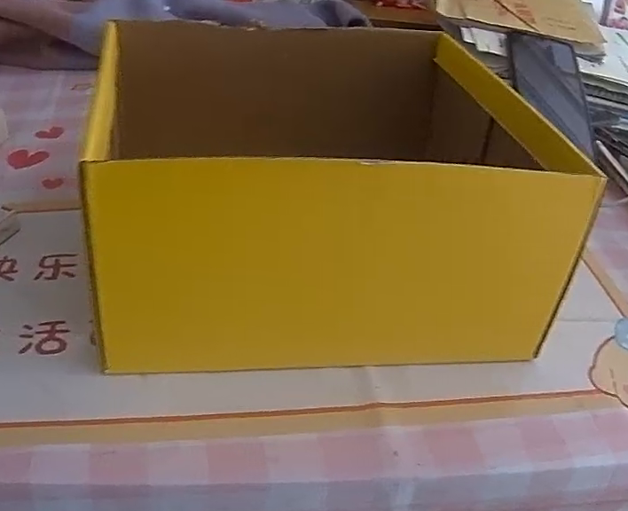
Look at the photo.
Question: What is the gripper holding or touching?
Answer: Nothing visible; no gripper in view

Question: need distance the spot at pixel <156, 208> to the spot at pixel <257, 0>
Use inches.
Answer: 22.8

Question: How far off is the spot at pixel <184, 208> from the spot at pixel <463, 150>? Use inches.
Answer: 9.6

Question: Can you measure the open yellow cardboard box located at <322, 272> to the spot at pixel <43, 471>? Use inches.
Answer: 6.0

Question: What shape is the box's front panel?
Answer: It is roughly rectangular, slightly wider at the top in this view.

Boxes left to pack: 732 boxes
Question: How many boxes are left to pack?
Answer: 732 boxes

Question: What's the depth to the open yellow cardboard box located at <322, 272>? Use inches.
Answer: 11.8

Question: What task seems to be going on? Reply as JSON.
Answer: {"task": "unclear; possibly approaching an open box on a table"}

